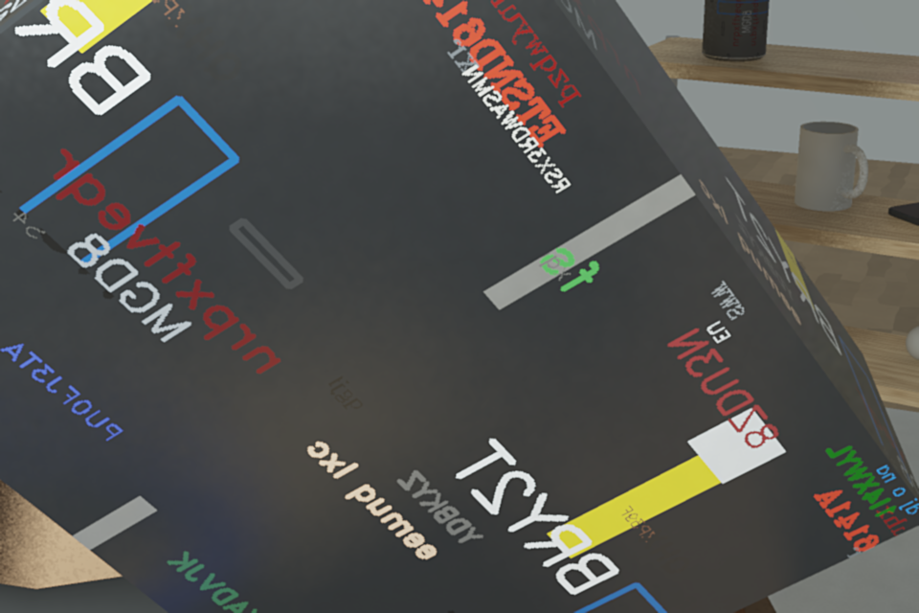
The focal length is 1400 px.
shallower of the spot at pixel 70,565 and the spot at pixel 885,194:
The spot at pixel 70,565.
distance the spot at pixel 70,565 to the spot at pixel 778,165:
4.383 m.
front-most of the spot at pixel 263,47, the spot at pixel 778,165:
The spot at pixel 263,47.
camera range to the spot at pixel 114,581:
0.380 m.
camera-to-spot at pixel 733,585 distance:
0.311 m.
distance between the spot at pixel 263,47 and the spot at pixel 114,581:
0.199 m.
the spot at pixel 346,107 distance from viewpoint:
0.239 m.
